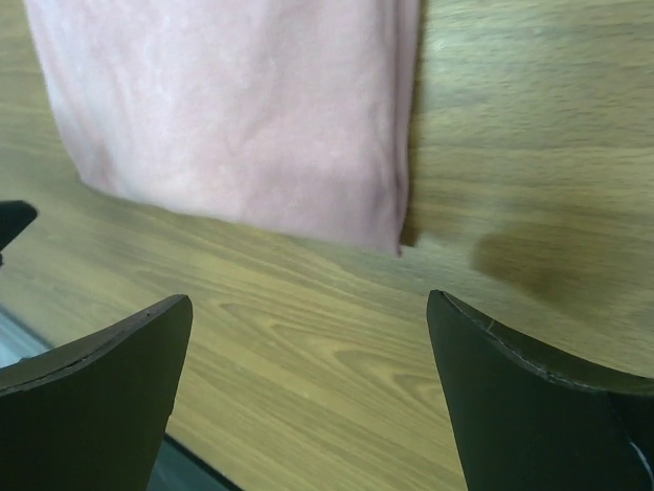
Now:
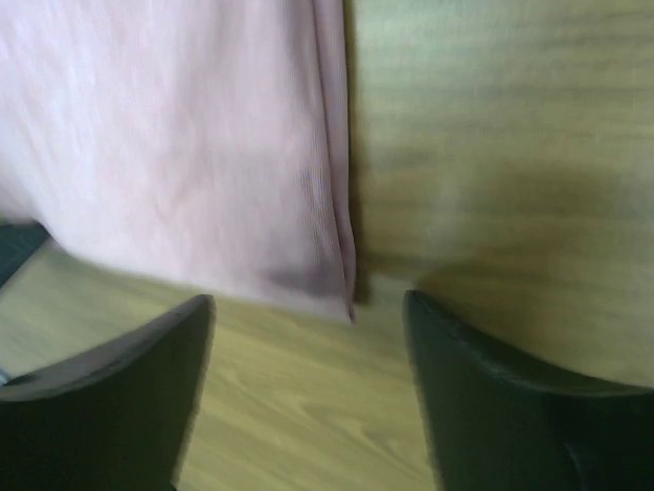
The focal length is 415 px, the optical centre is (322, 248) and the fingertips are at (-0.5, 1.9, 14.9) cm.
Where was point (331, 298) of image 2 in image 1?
[382, 231]
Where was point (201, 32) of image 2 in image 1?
out of view
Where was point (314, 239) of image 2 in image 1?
[373, 169]
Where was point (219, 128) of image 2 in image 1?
[298, 64]
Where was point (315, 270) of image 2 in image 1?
[371, 202]
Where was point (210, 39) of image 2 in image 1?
out of view
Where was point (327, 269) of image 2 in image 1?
[382, 201]
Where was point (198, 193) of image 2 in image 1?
[268, 128]
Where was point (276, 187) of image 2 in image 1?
[344, 120]
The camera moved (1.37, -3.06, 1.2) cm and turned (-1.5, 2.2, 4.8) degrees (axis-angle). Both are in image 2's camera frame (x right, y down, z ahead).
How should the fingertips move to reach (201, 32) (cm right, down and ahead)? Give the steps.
Match in image 1: out of view, so can't triangulate
Depth by eye ~ 13.2 cm
Right of the camera = (x - centre x) * depth / focal length = (201 - 322) * 13.2 / 415 = -3.8 cm
Down from the camera = (y - centre y) * depth / focal length = (32 - 248) * 13.2 / 415 = -6.9 cm
Offset = (right, down, depth) - fingertips = (-3.8, -6.9, 13.2) - (-0.5, 1.9, 14.9) = (-3.3, -8.8, -1.7) cm
Is that point where the fingertips would close? no
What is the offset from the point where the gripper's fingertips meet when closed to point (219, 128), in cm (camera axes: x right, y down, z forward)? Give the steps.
Match in image 1: (298, 64)
Lens distortion: small
With the camera's turn undone = (298, 64) rotated by (1.5, -2.2, -4.8) degrees = (266, 54)
Shift in y = 54 - 128 = -74 px
Pixels from centre = 54 - 248 = -194 px
Depth = (focal length * move down - pixels from centre * move ahead) / shift = (415 * (-3.06) - (-194) * 1.2) / (-74) = (-1269.9 - (-232.8)) / (-74) = -1037.1 / (-74) = 14.0 cm
Right of the camera = (x - centre x) * depth / focal length = (219 - 322) * 14.0 / 415 = -3.5 cm
Down from the camera = (y - centre y) * depth / focal length = (128 - 248) * 14.0 / 415 = -4.0 cm
Offset = (right, down, depth) - fingertips = (-3.5, -4.0, 14.0) - (-0.5, 1.9, 14.9) = (-3.0, -5.9, -0.9) cm
Is that point where the fingertips would close? no
